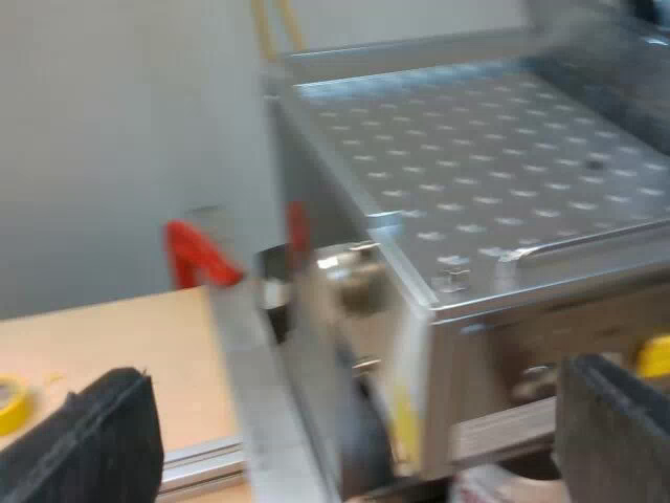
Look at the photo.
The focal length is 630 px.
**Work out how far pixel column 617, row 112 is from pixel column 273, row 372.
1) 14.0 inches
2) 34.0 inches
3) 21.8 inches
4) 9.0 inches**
1

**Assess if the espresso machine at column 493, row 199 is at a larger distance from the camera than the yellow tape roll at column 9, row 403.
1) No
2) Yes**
1

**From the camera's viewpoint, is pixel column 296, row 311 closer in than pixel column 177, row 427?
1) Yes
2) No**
1

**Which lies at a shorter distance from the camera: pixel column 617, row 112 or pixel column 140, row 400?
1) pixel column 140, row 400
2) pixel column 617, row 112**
1

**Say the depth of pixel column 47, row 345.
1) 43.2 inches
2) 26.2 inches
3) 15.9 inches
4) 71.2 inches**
2

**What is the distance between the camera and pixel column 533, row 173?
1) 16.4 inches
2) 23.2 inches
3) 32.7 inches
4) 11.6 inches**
4

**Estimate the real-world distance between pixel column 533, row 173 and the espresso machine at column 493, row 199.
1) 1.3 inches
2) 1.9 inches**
1

